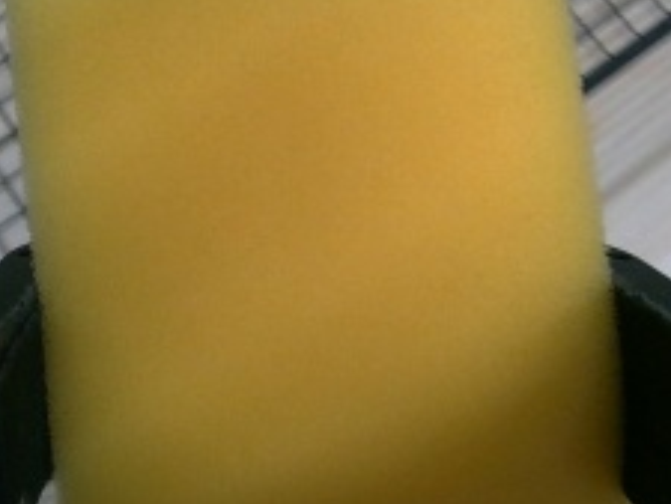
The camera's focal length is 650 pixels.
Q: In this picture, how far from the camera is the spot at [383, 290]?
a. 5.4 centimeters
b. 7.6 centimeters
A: b
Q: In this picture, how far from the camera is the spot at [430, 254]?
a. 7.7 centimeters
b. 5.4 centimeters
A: a
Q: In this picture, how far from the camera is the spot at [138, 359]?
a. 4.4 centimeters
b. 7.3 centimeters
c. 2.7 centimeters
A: b
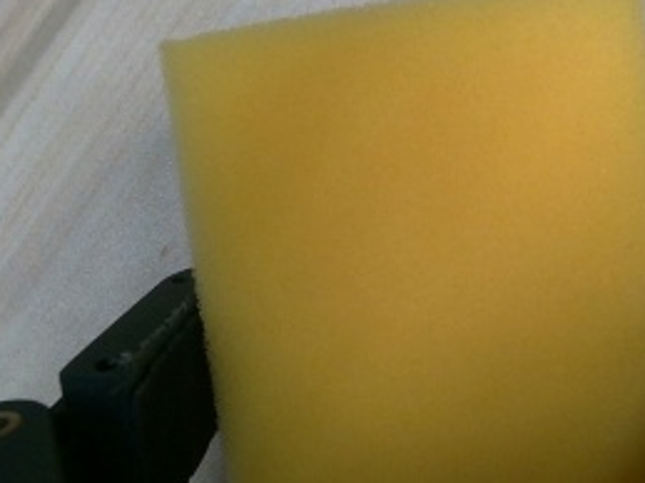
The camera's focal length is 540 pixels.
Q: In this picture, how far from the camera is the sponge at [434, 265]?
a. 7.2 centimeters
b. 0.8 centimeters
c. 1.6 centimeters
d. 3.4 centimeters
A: a
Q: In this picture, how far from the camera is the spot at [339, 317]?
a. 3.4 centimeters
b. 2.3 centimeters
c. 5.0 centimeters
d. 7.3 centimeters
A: d
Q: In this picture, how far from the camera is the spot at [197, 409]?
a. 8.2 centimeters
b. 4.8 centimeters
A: a
